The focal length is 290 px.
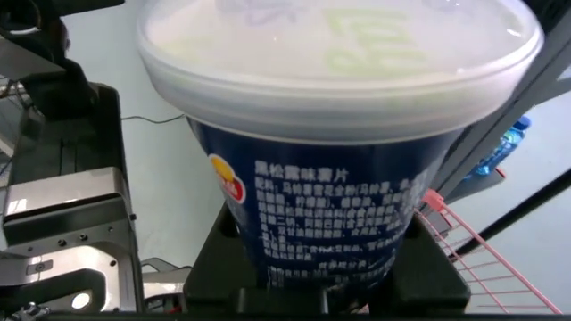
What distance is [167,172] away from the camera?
1.410 meters

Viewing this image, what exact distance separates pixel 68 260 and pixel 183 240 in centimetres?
88.8

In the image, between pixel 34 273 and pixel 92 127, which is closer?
pixel 34 273

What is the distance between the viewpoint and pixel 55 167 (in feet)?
1.441

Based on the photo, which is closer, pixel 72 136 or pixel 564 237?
pixel 72 136

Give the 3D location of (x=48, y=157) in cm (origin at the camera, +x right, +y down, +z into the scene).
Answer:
(-36.1, -0.5, 44.9)

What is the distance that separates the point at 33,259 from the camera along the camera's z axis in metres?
0.370

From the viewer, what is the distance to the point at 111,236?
1.362 feet

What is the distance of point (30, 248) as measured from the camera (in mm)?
389

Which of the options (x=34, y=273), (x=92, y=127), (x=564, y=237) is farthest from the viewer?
(x=564, y=237)

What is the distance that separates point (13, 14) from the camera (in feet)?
1.159

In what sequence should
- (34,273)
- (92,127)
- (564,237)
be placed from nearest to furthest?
(34,273) → (92,127) → (564,237)

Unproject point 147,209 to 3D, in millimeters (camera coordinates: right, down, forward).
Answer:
(-601, 221, 1302)

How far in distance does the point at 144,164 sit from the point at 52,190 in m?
1.089

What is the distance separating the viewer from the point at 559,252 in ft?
4.394

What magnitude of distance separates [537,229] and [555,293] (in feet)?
0.973

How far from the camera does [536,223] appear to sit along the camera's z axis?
1424 millimetres

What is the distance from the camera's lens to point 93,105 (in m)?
0.508

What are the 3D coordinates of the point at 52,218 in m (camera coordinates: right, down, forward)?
(-0.315, 0.079, 0.397)

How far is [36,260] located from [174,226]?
91.5 centimetres

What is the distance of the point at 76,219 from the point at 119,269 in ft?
0.346

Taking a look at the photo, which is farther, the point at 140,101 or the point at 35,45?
the point at 140,101

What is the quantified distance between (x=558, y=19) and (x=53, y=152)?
27.46 inches
